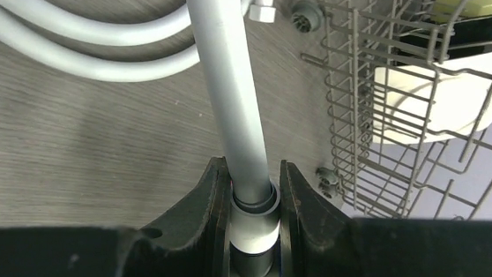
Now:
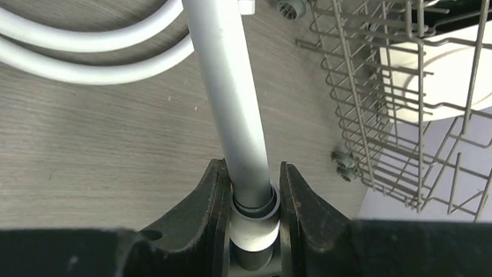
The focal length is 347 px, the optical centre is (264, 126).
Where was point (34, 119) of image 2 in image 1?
[34, 114]
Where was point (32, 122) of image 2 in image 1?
[31, 117]
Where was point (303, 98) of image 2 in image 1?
[299, 112]
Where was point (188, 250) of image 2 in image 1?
on the gripper
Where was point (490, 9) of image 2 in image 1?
[480, 43]
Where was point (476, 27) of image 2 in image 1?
[468, 59]
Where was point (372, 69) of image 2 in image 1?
[365, 89]
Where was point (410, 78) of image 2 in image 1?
[403, 98]
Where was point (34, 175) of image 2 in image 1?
[25, 177]
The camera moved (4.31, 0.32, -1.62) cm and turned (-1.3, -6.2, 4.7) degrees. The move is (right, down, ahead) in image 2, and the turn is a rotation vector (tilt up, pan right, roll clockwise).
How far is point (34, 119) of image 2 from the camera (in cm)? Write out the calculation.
In image 1: (34, 114)
Lens distortion: small
With the camera's turn undone = (34, 114) rotated by (1.3, 6.2, -4.7) degrees = (84, 123)
Disparity in x = 84 − 34 = 50 px
Pixels from centre = 84 − 264 = -180 px
Depth = (focal length × move right − pixels from centre × move ahead) ÷ disparity = (347 × 4.31 − (-180) × (-1.62)) ÷ 50 = (1495.57 − 291.6) ÷ 50 = 1203.97 ÷ 50 = 24.1 cm
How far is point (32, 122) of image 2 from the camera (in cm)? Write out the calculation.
In image 1: (31, 117)
Lens distortion: small
With the camera's turn undone = (31, 117) rotated by (1.3, 6.2, -4.7) degrees = (82, 126)
Disparity in x = 82 − 32 = 50 px
Pixels from centre = 82 − 264 = -182 px
Depth = (focal length × move right − pixels from centre × move ahead) ÷ disparity = (347 × 4.31 − (-182) × (-1.62)) ÷ 50 = (1495.57 − 294.84) ÷ 50 = 1200.73 ÷ 50 = 24.0 cm
